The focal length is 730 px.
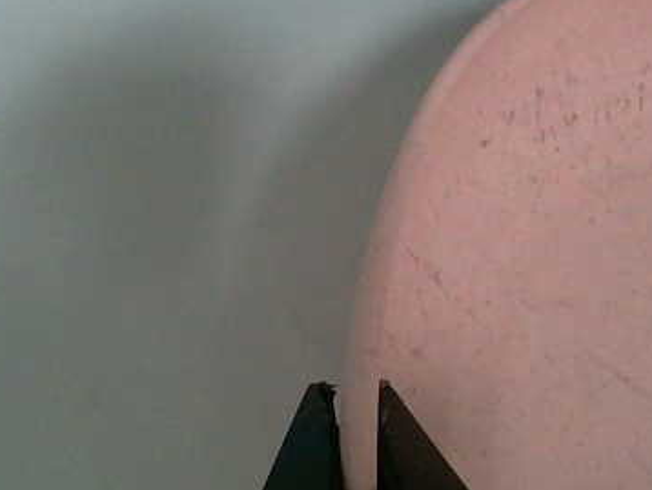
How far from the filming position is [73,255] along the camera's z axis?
0.474 feet

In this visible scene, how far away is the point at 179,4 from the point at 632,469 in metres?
0.14

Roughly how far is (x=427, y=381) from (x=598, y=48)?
8.0cm

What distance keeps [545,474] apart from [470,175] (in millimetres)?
54

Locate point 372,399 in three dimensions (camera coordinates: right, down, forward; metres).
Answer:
(0.006, 0.019, 0.092)

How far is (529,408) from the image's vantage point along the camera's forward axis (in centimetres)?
13.1

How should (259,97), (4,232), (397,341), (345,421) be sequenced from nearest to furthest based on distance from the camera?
(345,421)
(397,341)
(4,232)
(259,97)

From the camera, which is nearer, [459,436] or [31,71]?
[459,436]

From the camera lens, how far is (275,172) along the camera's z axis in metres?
0.16

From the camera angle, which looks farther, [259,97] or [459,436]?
[259,97]

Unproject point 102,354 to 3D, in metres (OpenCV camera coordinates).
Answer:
(-0.043, 0.021, 0.138)

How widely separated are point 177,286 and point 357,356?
58 millimetres

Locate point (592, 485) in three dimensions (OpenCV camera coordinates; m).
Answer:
(0.046, 0.042, 0.131)

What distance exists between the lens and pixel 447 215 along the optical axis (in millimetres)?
133

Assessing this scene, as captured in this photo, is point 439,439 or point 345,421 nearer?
point 345,421

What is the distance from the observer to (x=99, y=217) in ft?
0.49

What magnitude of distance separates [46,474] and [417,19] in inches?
5.39

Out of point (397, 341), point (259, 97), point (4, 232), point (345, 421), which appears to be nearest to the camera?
point (345, 421)

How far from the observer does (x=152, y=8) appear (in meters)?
0.17

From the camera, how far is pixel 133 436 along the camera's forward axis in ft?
0.44

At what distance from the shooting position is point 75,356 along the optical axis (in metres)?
0.14

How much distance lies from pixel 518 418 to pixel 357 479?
0.173 ft

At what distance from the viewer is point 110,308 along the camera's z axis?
0.466 ft
